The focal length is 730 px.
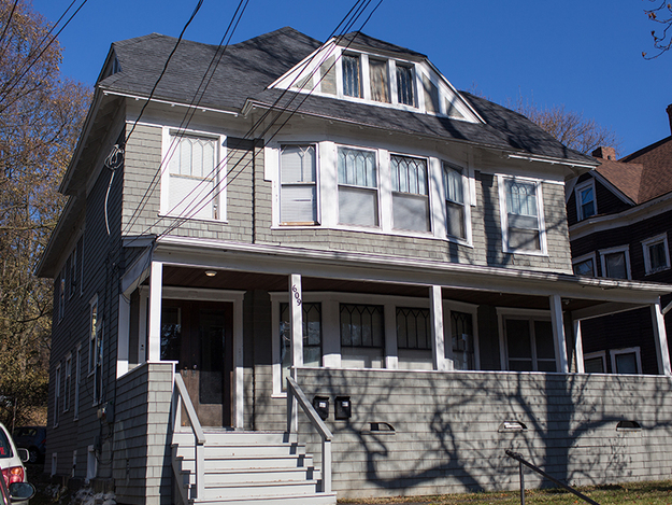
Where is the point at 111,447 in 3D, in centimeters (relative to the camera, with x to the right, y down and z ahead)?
(-366, 317, 1202)

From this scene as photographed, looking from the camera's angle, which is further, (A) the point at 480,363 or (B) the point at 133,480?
(A) the point at 480,363

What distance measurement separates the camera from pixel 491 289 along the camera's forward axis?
1300 cm

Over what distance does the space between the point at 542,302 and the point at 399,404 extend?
5095 millimetres

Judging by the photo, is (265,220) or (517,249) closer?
(265,220)

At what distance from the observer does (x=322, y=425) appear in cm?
979

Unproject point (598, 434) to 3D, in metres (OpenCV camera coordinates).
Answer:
(4.71, 3.26, 12.98)

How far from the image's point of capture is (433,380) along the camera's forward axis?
11.7 metres

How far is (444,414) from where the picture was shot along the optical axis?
11.7 metres

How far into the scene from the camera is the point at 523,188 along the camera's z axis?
53.1 feet

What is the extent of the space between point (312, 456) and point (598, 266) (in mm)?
17629

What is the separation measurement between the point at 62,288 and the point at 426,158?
37.0ft

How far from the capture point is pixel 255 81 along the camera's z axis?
1465 cm

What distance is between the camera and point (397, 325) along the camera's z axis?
13.8 metres

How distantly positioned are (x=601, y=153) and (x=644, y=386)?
16776 millimetres

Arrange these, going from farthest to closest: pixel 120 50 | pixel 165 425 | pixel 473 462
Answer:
pixel 120 50 > pixel 473 462 > pixel 165 425

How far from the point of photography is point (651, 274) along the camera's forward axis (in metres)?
23.1

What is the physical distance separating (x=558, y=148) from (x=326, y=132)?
619 centimetres

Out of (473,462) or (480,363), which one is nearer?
(473,462)

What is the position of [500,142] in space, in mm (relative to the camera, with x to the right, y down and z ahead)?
(3464, -2309, 15293)

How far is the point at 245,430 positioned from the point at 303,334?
1.98 m

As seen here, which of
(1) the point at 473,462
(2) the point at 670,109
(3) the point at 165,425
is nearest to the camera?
(3) the point at 165,425

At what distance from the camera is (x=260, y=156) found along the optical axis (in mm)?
13508
